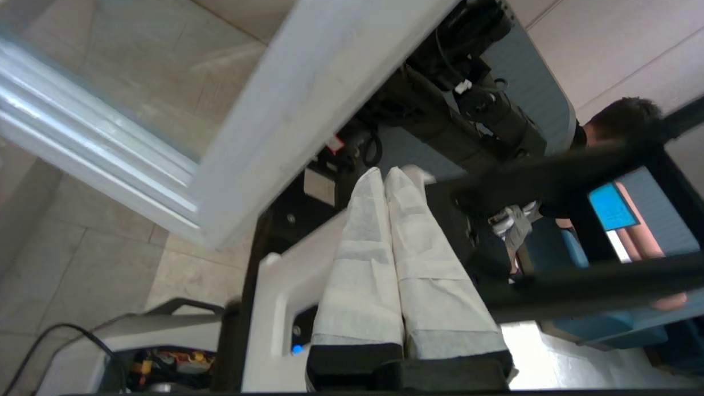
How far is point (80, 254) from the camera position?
1228 mm

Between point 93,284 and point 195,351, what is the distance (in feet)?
1.674

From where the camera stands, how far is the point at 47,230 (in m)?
1.183

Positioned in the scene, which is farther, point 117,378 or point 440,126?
point 117,378

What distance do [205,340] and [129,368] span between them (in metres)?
0.179

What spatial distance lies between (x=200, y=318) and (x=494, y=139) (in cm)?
87.4

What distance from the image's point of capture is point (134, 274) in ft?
4.311

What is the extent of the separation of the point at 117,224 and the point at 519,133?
1.369 meters

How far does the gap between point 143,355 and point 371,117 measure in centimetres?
82.4

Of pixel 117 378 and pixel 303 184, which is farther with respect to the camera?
pixel 117 378

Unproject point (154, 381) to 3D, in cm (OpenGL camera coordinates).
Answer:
(-49.0, -45.4, -91.4)

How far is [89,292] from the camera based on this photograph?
1.198 metres

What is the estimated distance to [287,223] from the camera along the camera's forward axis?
49.3cm

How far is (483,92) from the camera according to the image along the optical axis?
1.695 feet

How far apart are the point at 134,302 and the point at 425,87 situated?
1.247 metres

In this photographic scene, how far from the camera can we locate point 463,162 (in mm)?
616

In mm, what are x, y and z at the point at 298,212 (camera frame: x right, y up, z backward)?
(-74, -20, -513)

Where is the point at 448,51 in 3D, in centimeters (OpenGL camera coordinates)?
(12.2, 18.6, -47.5)

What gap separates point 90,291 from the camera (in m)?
1.199

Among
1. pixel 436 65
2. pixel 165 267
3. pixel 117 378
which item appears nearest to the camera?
pixel 436 65

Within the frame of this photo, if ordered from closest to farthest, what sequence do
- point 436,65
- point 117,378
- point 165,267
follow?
point 436,65
point 117,378
point 165,267

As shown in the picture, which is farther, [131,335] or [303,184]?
[131,335]

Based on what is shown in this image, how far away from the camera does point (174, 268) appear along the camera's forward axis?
4.673 feet
